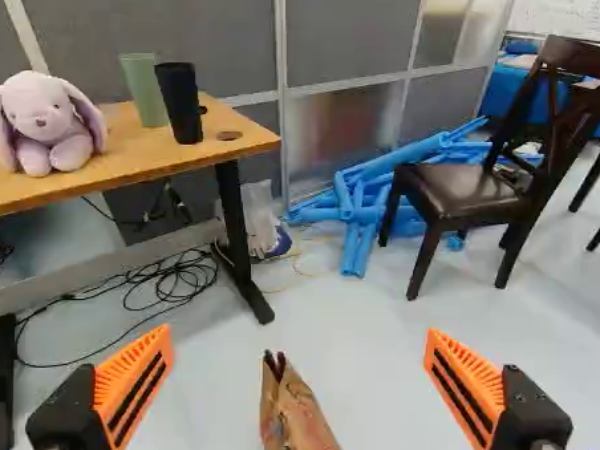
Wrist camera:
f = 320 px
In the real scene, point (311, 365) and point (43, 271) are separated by 1126 mm, point to point.
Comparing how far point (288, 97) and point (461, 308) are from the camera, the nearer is point (461, 308).
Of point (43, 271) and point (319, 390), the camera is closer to point (319, 390).
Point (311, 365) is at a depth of 1053 mm.
